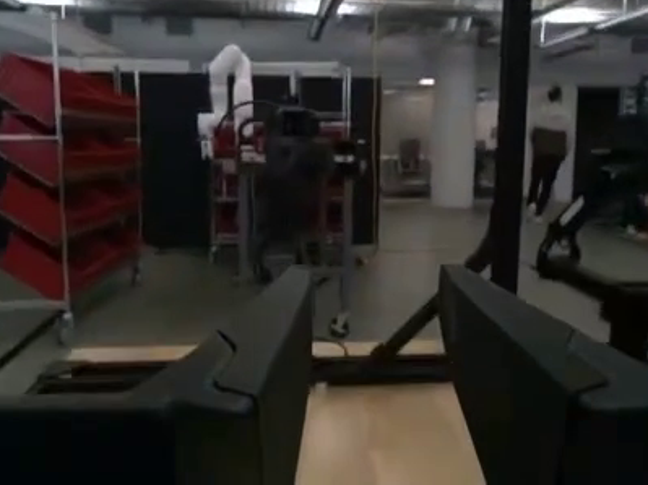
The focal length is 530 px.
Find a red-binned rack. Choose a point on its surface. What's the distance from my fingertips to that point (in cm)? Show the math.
Where the fingertips would meet: pixel (383, 289), depth ≈ 11.0 cm
Red-binned rack: pixel (65, 137), depth ≈ 278.5 cm
Forward = object depth - fingertip depth = 278.5 - 11.0 = 267.5 cm
Right of the fingertips ≈ -144.5 cm
Down from the fingertips ≈ -34.4 cm
Distance = √(forward² + right² + down²) = √(267.5² + (-144.5)² + (-34.4)²) = 306.0 cm
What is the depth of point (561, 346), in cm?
7.0
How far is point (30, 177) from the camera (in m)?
2.726
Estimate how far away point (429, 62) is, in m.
5.666
